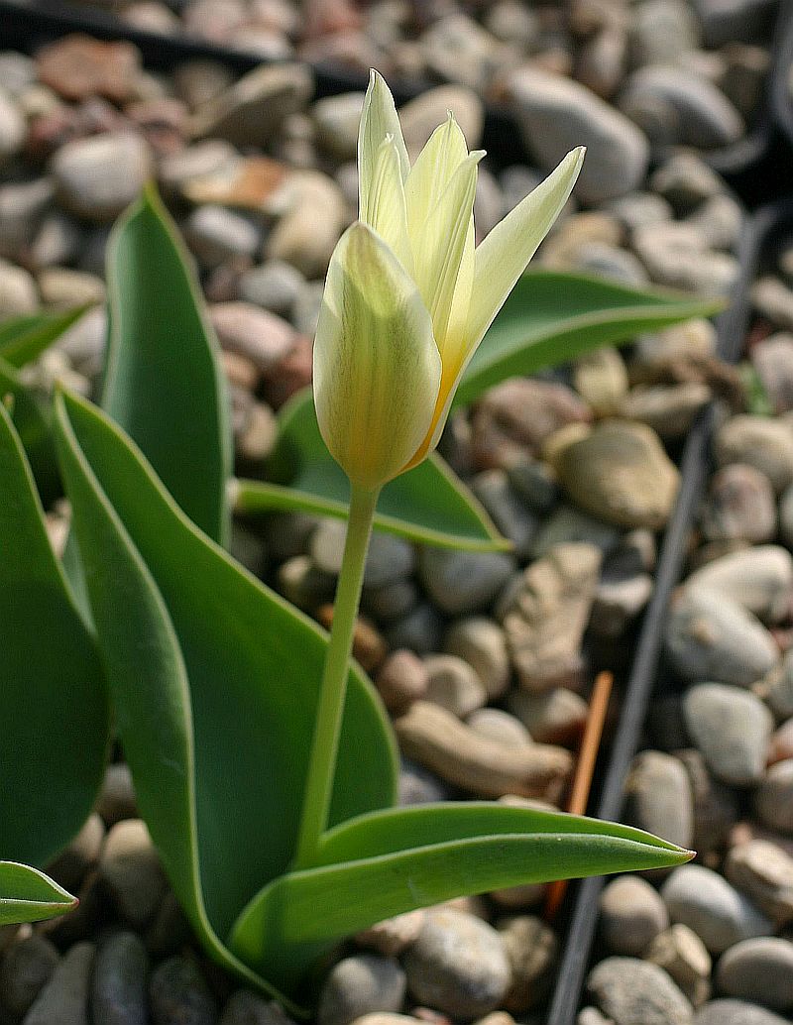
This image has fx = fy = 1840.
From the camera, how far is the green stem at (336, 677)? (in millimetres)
332
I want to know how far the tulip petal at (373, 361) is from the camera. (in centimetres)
28.2
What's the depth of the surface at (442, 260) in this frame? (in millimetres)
283
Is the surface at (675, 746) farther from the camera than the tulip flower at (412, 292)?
yes
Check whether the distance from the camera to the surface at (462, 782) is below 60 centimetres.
yes
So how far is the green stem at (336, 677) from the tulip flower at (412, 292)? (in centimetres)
8.6
